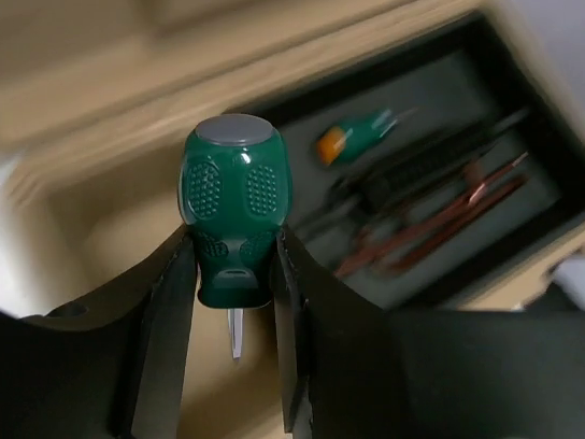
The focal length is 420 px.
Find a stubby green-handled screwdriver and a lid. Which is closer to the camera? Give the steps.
Stubby green-handled screwdriver: pixel (351, 137), depth ~ 34.7 cm
Lid: pixel (40, 38), depth ~ 23.3 cm
Comparison: 23.3 < 34.7
Closer: lid
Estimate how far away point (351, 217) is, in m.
0.34
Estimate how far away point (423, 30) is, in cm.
36.4
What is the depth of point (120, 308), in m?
0.08
